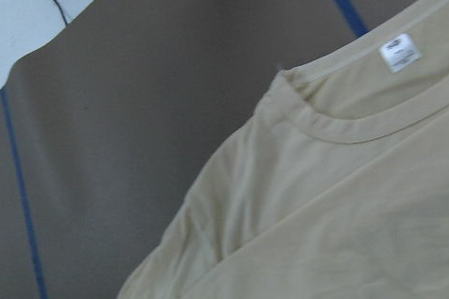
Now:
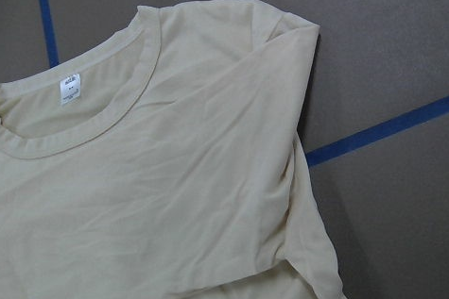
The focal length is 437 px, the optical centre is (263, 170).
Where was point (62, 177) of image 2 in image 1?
[424, 153]
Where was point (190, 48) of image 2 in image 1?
out of view
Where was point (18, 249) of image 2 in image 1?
[387, 243]
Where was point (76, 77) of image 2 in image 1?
[402, 39]
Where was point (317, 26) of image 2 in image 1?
out of view
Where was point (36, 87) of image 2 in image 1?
[347, 60]
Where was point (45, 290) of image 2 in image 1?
[448, 286]
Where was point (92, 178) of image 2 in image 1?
out of view
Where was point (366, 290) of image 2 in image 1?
out of view
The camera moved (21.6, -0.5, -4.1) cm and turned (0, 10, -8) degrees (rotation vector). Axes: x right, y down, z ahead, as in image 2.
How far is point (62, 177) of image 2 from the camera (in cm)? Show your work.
Same point in image 1: (424, 153)
Lens distortion: small
With the camera's turn undone = (424, 153) rotated by (0, -10, 8) degrees = (343, 170)
Disparity in x = 343 - 62 = 281 px
Pixels from centre = 343 - 263 = 80 px
Depth = (focal length × move right - pixels from centre × move ahead) / disparity = (437 × 21.6 - 80 × (-4.1)) / 281 = (9439.2 - (-328)) / 281 = 9767.2 / 281 = 34.8 cm
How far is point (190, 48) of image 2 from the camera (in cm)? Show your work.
Same point in image 1: out of view, so can't triangulate
Depth ≈ 34.2 cm
